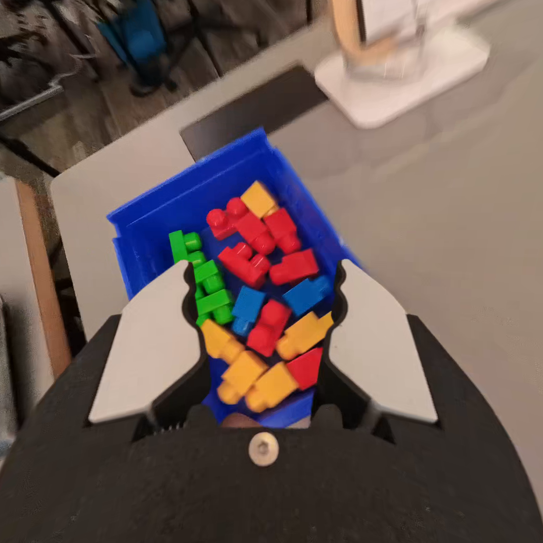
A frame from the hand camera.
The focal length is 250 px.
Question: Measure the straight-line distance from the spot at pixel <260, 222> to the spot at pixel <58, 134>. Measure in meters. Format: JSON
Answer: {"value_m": 2.107}

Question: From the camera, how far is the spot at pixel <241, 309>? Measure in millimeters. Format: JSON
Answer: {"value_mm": 295}

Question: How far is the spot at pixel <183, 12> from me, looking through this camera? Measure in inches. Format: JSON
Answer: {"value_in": 70.3}

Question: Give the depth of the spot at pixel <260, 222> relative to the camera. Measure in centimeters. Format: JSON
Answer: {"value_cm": 32.8}

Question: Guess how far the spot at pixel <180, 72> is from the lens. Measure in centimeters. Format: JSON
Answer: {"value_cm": 160.7}

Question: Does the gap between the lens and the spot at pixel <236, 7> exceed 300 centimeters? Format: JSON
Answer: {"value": false}

